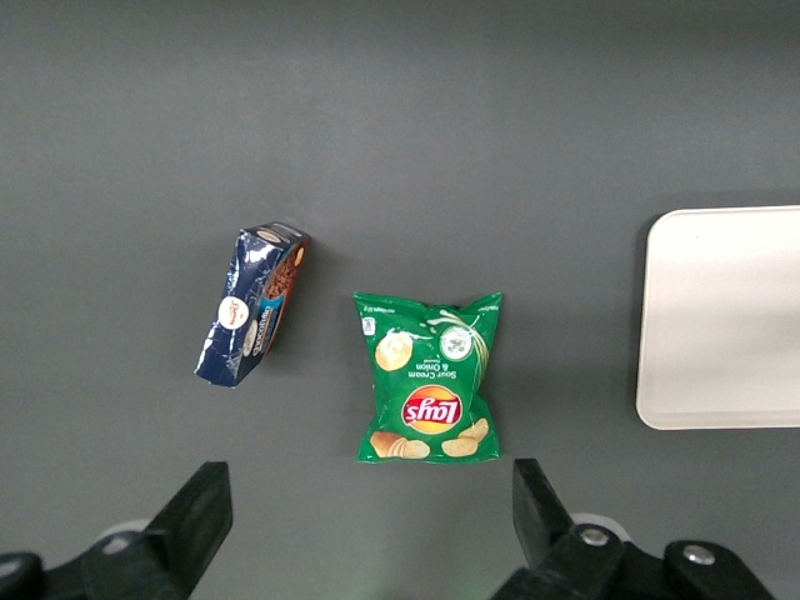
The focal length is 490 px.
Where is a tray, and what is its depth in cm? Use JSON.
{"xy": [720, 318], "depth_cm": 55.6}
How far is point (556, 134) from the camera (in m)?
0.52
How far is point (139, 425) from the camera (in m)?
0.59
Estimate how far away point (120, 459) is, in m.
0.60
